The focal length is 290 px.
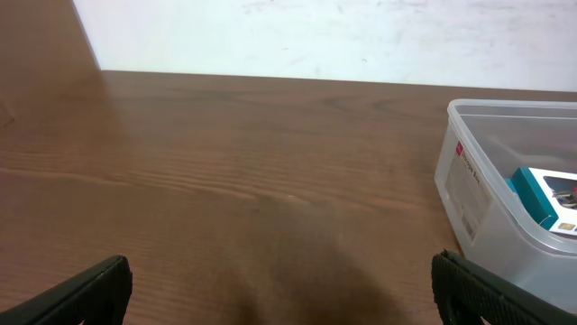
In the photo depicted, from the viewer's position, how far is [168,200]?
13.21 inches

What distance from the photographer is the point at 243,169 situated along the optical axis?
1.246 feet

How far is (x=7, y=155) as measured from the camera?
410 millimetres

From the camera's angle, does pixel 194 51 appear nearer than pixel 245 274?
No

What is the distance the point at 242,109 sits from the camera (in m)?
0.505

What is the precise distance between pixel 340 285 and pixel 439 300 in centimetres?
17.3

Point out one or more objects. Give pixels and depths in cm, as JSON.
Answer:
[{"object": "container", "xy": [473, 184], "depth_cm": 24.7}, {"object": "box", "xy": [538, 193], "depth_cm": 29.6}, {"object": "white wall", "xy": [361, 37], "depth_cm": 54.6}]

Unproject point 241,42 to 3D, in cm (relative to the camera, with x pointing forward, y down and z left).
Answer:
(58.2, -24.0, 9.9)

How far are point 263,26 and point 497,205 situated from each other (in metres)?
0.497

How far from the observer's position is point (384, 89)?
56.5 centimetres

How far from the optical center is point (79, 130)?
1.512ft

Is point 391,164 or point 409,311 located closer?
point 409,311

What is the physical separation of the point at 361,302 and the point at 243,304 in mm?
97

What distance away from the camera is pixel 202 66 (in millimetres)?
625

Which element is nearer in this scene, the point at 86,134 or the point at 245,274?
the point at 245,274

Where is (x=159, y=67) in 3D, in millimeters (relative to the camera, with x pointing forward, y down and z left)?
(640, -210, 289)

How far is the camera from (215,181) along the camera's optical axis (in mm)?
361

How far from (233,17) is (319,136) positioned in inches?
12.03
